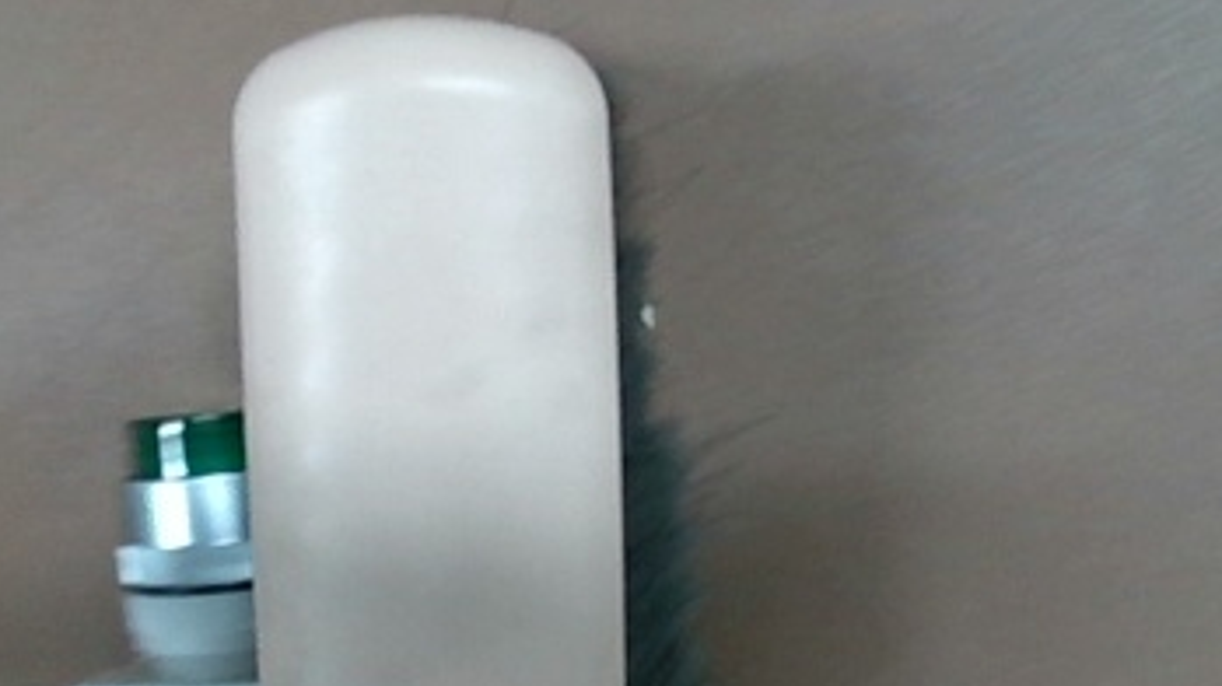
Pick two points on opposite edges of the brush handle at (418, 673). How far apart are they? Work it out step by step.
True span ≈ 3.6 cm
Edge pixels: (263, 678), (620, 667)
Apparent span = √((620 − 263)² + (678 − 667)²) = 357 px
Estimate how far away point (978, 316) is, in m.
0.16
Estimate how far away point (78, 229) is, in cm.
18.7
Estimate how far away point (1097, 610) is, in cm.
16.0
